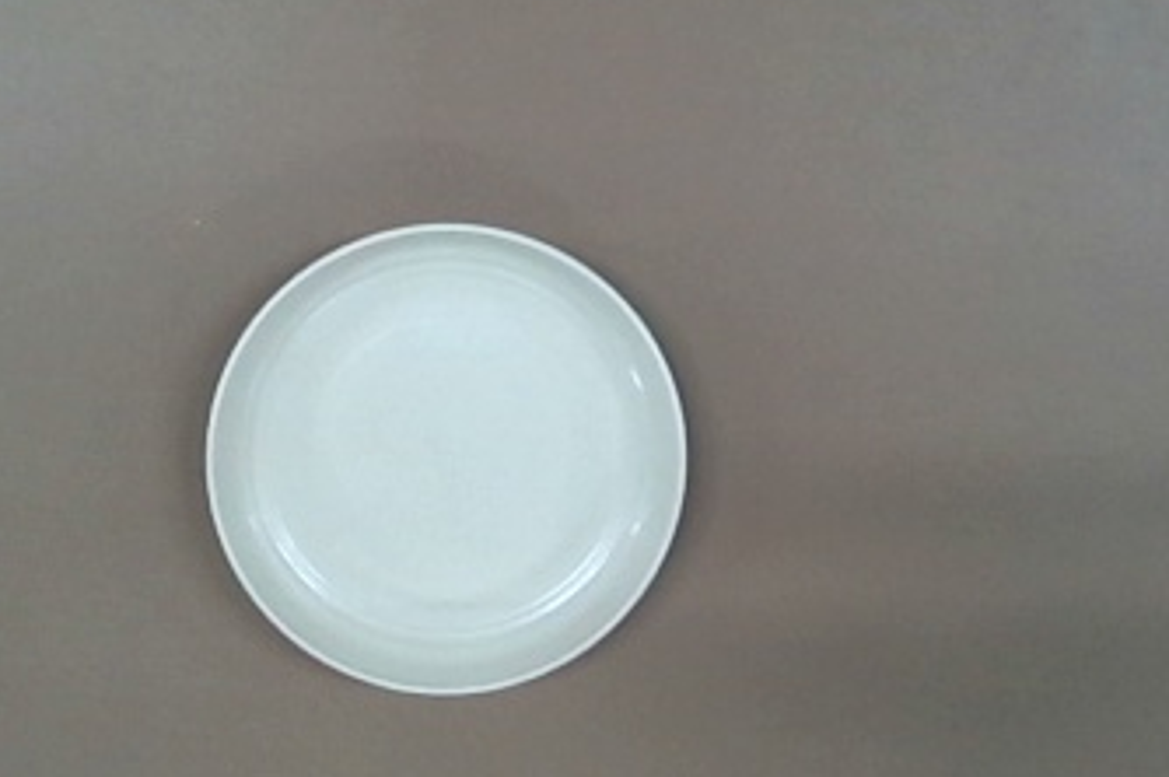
object width the beige plate	0.20 m
